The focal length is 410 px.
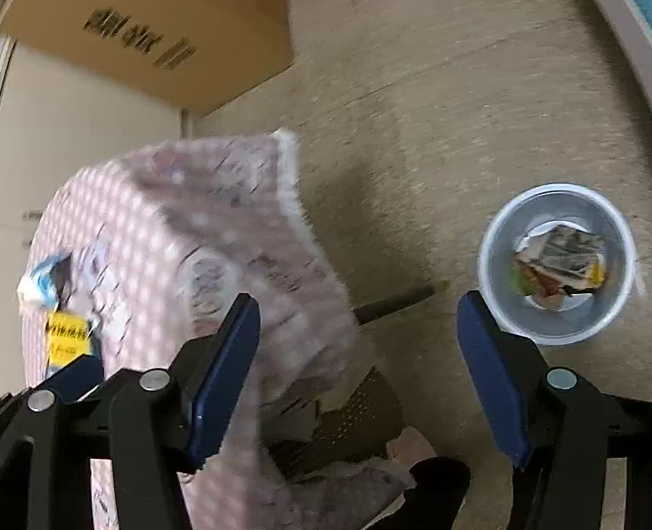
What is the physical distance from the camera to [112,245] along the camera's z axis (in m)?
0.37

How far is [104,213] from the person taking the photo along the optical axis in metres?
0.39

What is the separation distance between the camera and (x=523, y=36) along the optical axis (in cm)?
79.0

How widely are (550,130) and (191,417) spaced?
0.92 m

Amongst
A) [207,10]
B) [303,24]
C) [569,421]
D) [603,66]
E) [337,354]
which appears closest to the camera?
[569,421]

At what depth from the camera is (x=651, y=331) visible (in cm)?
64.6

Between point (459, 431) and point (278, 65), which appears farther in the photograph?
point (278, 65)

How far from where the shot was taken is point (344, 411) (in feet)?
2.04

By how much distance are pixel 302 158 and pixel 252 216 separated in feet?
2.19

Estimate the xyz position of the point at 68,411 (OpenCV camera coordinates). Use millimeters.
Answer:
(-55, 34, 72)

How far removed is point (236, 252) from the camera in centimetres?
37.4

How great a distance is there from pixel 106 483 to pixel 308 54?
118.6cm

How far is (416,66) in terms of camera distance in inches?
37.17

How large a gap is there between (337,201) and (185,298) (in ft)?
2.58

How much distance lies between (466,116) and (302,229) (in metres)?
0.54

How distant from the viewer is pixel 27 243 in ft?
2.64

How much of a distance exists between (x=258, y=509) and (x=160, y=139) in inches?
48.55

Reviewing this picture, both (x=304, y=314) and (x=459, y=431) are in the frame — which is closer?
(x=304, y=314)

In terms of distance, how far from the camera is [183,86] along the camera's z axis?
1170 mm

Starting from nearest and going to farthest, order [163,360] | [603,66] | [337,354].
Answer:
[163,360] < [337,354] < [603,66]

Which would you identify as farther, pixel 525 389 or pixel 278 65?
pixel 278 65

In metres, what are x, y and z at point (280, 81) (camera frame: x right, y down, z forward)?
(-0.149, -0.565, 1.183)

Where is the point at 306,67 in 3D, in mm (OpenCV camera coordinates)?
(-68, -590, 1134)
